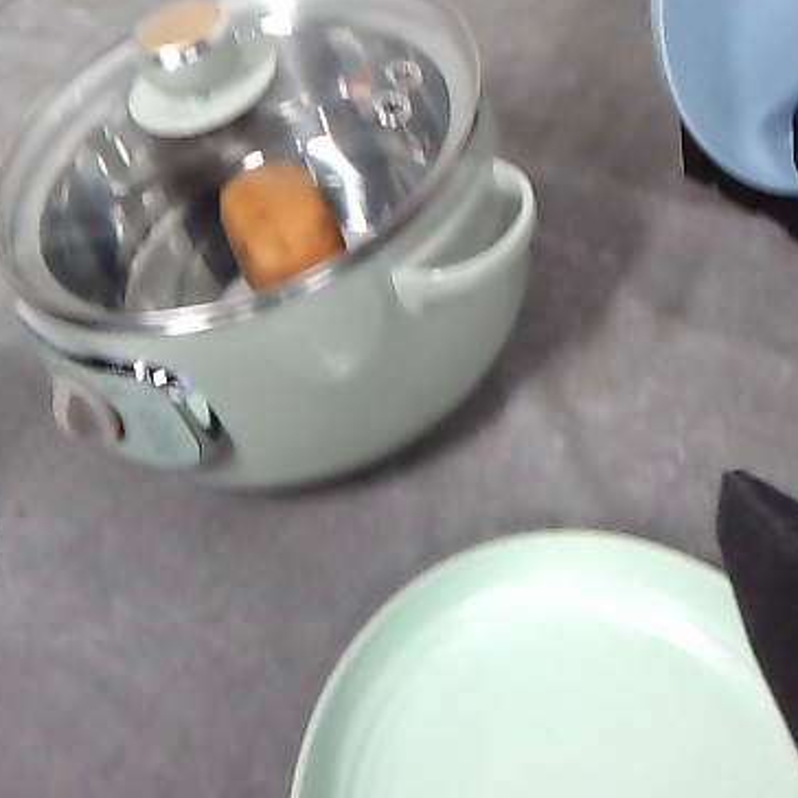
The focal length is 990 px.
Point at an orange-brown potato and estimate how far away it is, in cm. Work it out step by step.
Position in the image: (275, 215)
Endpoints: (231, 242), (322, 197)
Apparent span = √((322 - 231)² + (242 - 197)²) = 102 px
Physical span ≈ 4.9 cm
Distance from the camera = focal length × physical span / apparent span = 990 × 4.9 / 102 = 47.6 cm
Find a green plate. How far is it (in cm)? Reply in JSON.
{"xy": [557, 660], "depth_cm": 38.7}
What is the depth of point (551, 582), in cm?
40.1
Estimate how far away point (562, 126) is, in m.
0.612
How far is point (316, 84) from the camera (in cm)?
51.9
